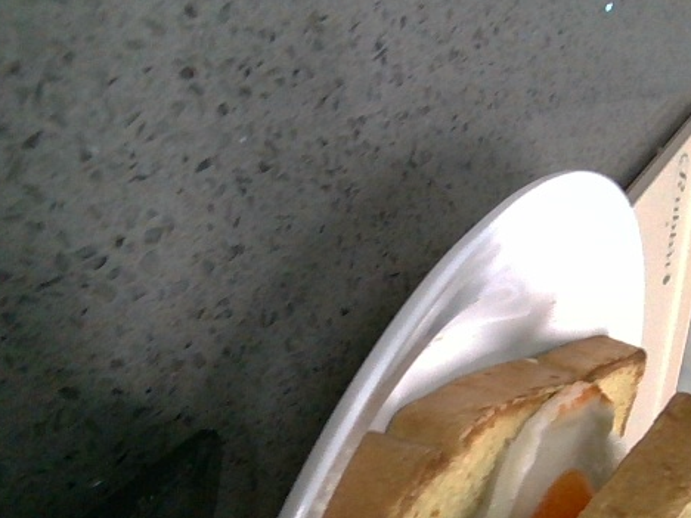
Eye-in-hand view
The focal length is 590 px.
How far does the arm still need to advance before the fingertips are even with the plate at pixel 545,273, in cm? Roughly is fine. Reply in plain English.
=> Close to 7 cm.
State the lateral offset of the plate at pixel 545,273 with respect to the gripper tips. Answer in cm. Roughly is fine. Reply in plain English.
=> From here, 3 cm to the right.
